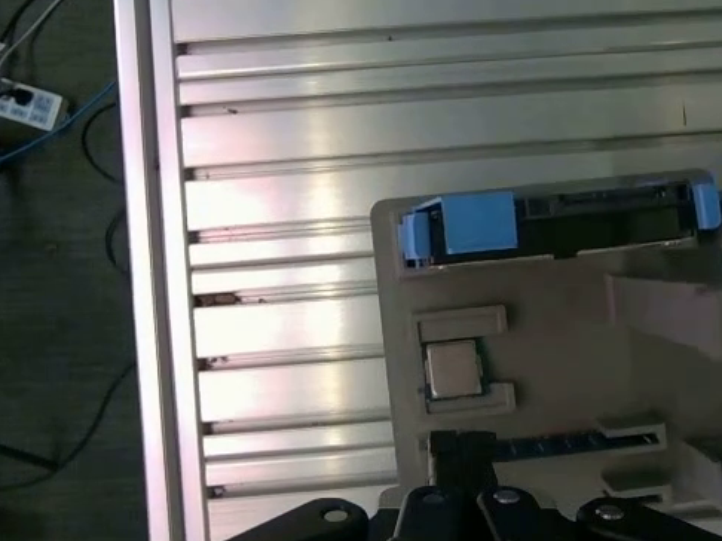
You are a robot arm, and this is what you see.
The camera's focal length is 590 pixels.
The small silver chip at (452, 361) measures 3.1 cm across.
